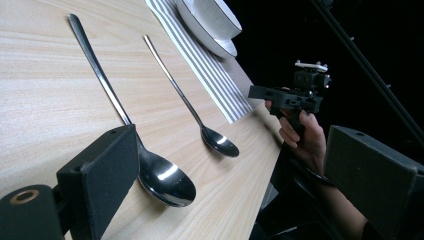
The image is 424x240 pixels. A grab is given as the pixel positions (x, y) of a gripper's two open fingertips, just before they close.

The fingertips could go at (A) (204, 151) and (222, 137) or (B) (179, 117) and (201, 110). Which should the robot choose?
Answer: A

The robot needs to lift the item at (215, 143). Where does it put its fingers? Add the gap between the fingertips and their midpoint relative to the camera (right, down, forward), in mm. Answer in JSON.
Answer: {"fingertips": [[205, 162], [223, 133]], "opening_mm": 72, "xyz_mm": [4, 29, 243]}

